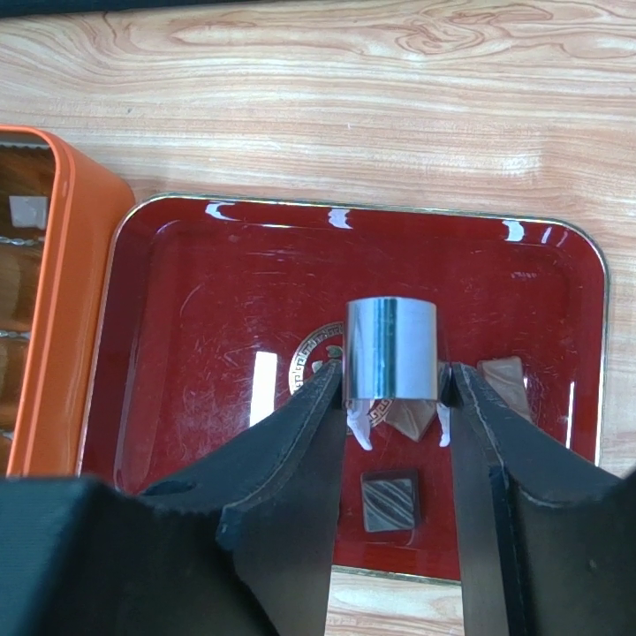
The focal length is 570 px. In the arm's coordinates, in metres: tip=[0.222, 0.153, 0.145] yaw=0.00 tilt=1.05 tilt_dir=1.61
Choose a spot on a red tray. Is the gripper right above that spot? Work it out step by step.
Red tray: pixel (239, 272)
Spot straight below the gripper: (393, 381)
Gap right in the image ~ -0.091 m
Gap up in the image ~ 0.063 m
Image right, in the arm's axes = (cos(yaw), sin(yaw)) = (cos(0.00), sin(0.00)) = (1.000, 0.000)
Image up, in the arm's axes = (-sin(yaw), cos(yaw)) = (0.000, 1.000)
Move = gap right * image right + gap up * image up = -0.091 * (1.000, 0.000) + 0.063 * (0.000, 1.000) = (-0.091, 0.063) m
Goal = tip + move = (0.222, 0.153) + (-0.091, 0.063) = (0.131, 0.216) m
Length of the move = sqrt((-0.091)**2 + 0.063**2) = 0.111 m
Lined up (within 0.02 m)? 0.111 >= 0.02, so no
